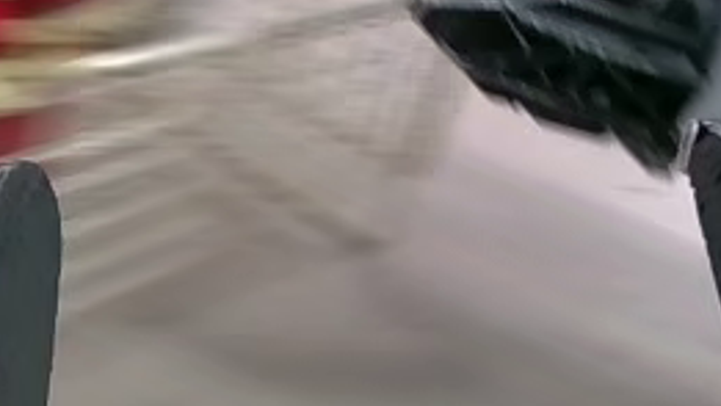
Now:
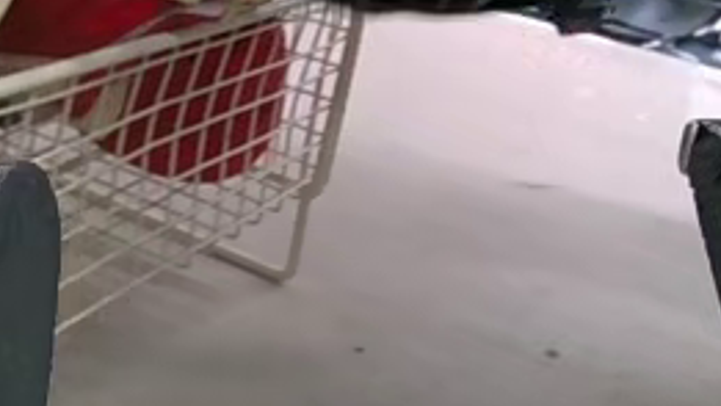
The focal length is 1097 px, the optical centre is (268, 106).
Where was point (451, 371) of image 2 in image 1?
[516, 355]
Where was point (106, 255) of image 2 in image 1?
[211, 210]
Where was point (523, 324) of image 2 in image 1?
[595, 320]
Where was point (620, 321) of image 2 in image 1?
[693, 330]
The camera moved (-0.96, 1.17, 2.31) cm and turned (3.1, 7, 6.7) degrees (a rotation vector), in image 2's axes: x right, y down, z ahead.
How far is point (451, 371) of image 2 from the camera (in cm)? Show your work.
Match in image 1: (516, 355)
Lens distortion: small
Corrected for the turn = (516, 355) rotated by (-3.1, -7, -6.7) degrees = (411, 389)
Shift in x = 411 - 451 = -40 px
Pixels from centre = 411 - 268 = 143 px
Depth = (focal length * move right - pixels from centre * move ahead) / shift = (1097 * (-0.96) - 143 * 2.31) / (-40) = (-1053.12 - 330.33) / (-40) = -1383.45 / (-40) = 34.6 cm
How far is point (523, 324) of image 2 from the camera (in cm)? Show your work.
Match in image 1: (595, 320)
Lens distortion: small
Corrected for the turn = (595, 320) rotated by (-3.1, -7, -6.7) degrees = (482, 344)
Shift in x = 482 - 523 = -41 px
Pixels from centre = 482 - 268 = 214 px
Depth = (focal length * move right - pixels from centre * move ahead) / shift = (1097 * (-0.96) - 214 * 2.31) / (-41) = (-1053.12 - 494.34) / (-41) = -1547.46 / (-41) = 37.7 cm
